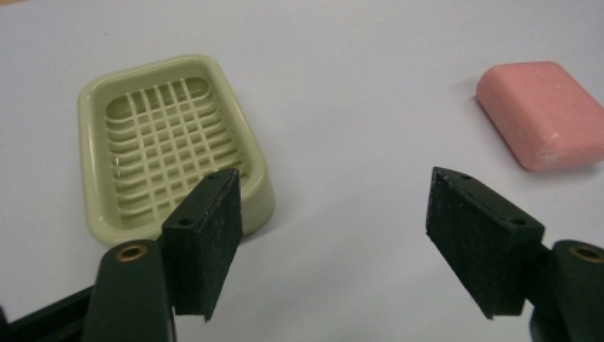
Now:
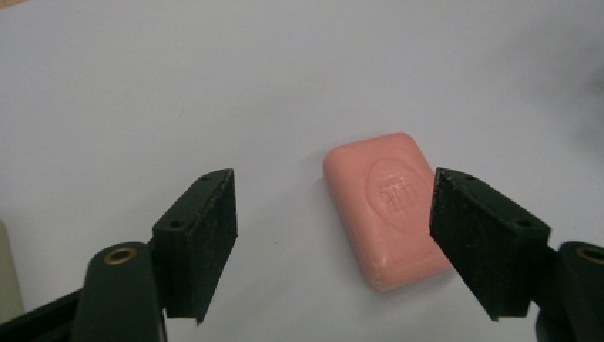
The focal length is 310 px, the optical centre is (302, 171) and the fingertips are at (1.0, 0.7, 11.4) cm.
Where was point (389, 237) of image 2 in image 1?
[555, 119]
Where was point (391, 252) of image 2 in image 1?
[558, 127]
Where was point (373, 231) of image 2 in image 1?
[540, 116]
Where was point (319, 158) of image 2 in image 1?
[471, 82]
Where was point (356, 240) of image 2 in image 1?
[522, 124]
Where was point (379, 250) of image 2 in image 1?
[547, 126]
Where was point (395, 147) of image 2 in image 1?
[548, 69]
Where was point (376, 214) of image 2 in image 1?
[542, 105]
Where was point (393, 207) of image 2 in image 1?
[556, 103]
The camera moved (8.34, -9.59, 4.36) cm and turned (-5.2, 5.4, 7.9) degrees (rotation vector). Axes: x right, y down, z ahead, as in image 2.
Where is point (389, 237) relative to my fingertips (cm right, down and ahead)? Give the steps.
In image 1: (555, 119)
Lens distortion: small
Without the rotation = (555, 119) rotated by (5.2, -5.4, -7.9) degrees = (504, 63)
Parallax in y = 63 − 237 = -174 px
Pixels from centre = 63 − 171 = -108 px
Depth = (focal length × move down − pixels from centre × move ahead) ÷ parallax = (310 × (-9.59) − (-108) × 4.36) ÷ (-174) = (-2972.9 − (-470.88)) ÷ (-174) = -2502.02 ÷ (-174) = 14.4 cm
Right of the camera = (x − centre x) × depth ÷ focal length = (389 − 302) × 14.4 ÷ 310 = 4.0 cm
Down from the camera = (y − centre y) × depth ÷ focal length = (237 − 171) × 14.4 ÷ 310 = 3.1 cm
Offset = (right, down, depth) − fingertips = (4.0, 3.1, 14.4) − (1.0, 0.7, 11.4) = (3.0, 2.4, 3.0) cm
Between the fingers? no
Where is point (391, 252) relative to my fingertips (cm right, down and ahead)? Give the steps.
In image 1: (558, 127)
Lens distortion: small
Without the rotation = (558, 127) rotated by (5.2, -5.4, -7.9) degrees = (507, 70)
Parallax in y = 70 − 252 = -182 px
Pixels from centre = 70 − 171 = -101 px
Depth = (focal length × move down − pixels from centre × move ahead) ÷ parallax = (310 × (-9.59) − (-101) × 4.36) ÷ (-182) = (-2972.9 − (-440.36)) ÷ (-182) = -2532.54 ÷ (-182) = 13.9 cm
Right of the camera = (x − centre x) × depth ÷ focal length = (391 − 302) × 13.9 ÷ 310 = 4.0 cm
Down from the camera = (y − centre y) × depth ÷ focal length = (252 − 171) × 13.9 ÷ 310 = 3.6 cm
Offset = (right, down, depth) − fingertips = (4.0, 3.6, 13.9) − (1.0, 0.7, 11.4) = (3.0, 2.9, 2.5) cm
Between the fingers? no
